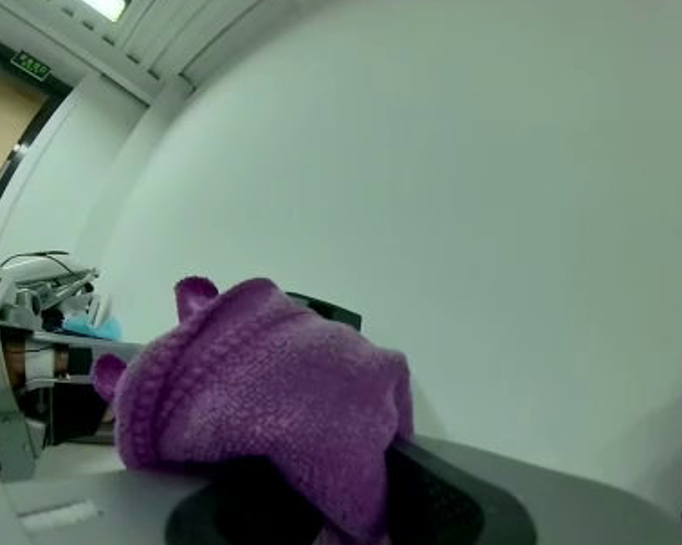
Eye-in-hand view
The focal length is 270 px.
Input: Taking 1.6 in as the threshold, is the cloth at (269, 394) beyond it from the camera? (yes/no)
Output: Yes
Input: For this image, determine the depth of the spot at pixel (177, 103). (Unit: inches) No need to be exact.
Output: 81 in
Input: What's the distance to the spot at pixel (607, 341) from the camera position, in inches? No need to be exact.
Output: 7 in
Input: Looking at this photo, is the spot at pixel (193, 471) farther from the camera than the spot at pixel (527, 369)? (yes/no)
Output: No
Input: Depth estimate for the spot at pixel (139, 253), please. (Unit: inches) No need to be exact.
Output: 37 in
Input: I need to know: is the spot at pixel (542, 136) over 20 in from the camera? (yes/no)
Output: No
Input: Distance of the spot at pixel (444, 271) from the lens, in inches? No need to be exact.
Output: 11 in
